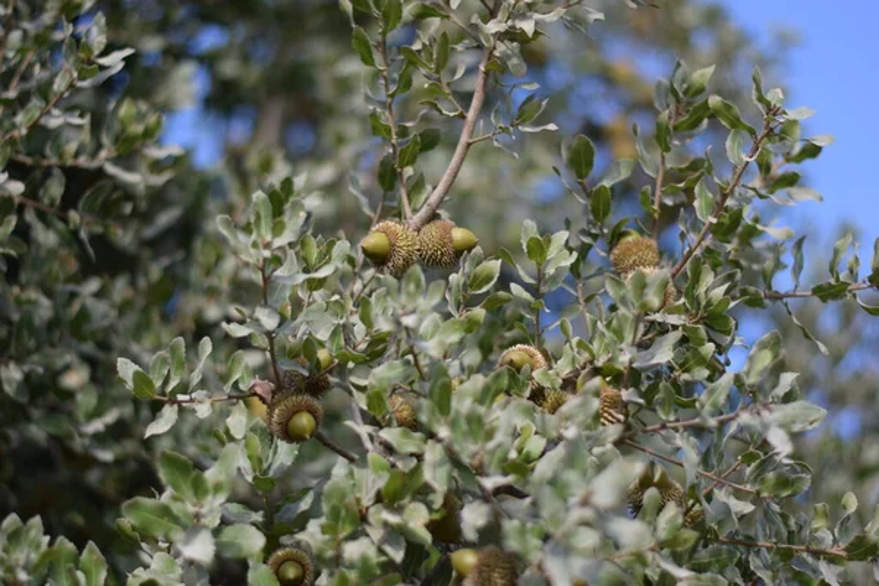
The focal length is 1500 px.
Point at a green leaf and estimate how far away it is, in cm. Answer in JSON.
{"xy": [153, 517], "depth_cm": 66.5}
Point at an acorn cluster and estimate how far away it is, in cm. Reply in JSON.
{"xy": [416, 245], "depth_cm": 79.0}
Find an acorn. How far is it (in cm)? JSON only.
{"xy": [444, 243], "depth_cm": 79.5}
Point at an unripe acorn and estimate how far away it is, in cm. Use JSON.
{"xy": [391, 246], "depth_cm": 77.6}
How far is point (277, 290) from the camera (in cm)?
72.5
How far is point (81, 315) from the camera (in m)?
1.059
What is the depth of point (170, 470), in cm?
65.8
